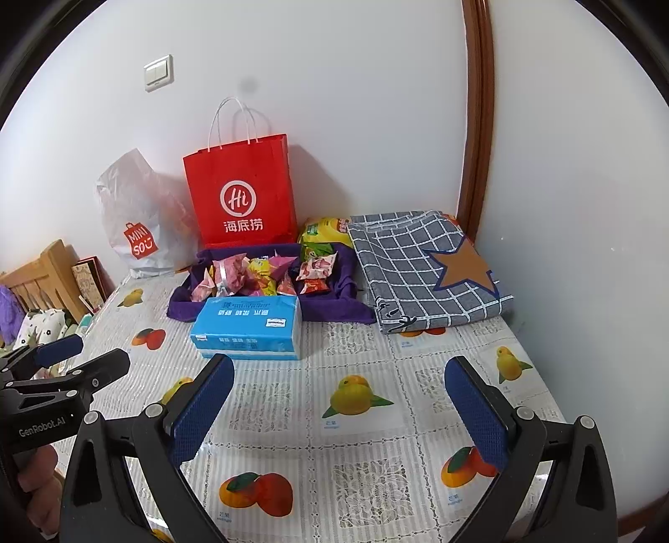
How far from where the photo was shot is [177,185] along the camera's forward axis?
1.830ft

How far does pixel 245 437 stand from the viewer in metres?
0.251

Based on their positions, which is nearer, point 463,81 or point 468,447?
point 468,447

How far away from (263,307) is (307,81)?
1.665 ft

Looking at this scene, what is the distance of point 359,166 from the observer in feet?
1.946

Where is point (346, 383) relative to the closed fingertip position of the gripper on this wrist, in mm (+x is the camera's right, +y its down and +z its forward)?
(9, 95, 194)

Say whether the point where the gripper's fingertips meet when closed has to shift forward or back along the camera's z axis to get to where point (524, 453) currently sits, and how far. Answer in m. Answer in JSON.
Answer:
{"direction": "back", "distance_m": 0.084}

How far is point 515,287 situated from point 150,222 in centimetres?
85.5

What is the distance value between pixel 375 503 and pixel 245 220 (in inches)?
22.11

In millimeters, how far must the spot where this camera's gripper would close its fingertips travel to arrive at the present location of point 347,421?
191

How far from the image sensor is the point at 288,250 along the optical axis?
570 millimetres

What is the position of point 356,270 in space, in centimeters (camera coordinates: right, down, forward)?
(3.5, -2.9, 53.8)

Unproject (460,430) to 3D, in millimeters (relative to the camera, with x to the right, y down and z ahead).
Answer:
(148, 178, 251)

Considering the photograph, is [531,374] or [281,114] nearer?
[531,374]

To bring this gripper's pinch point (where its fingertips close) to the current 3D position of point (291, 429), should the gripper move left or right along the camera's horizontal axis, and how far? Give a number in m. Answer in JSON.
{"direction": "left", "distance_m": 0.057}

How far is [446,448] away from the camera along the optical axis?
0.772 ft

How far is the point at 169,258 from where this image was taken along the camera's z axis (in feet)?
1.738

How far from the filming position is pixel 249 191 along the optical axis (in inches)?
19.54

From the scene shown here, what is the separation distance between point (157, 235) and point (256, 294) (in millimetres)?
300

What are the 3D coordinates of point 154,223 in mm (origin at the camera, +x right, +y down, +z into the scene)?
(-420, -138, 462)

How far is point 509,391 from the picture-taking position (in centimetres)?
28.3

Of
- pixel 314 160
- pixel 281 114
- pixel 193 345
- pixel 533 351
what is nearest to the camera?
pixel 193 345

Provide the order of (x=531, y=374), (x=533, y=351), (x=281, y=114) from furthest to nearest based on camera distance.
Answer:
1. (x=281, y=114)
2. (x=533, y=351)
3. (x=531, y=374)

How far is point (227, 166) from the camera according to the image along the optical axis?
18.03 inches

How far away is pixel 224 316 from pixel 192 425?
0.299 metres

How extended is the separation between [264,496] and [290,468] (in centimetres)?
4.6

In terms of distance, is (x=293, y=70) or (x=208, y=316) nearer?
(x=208, y=316)
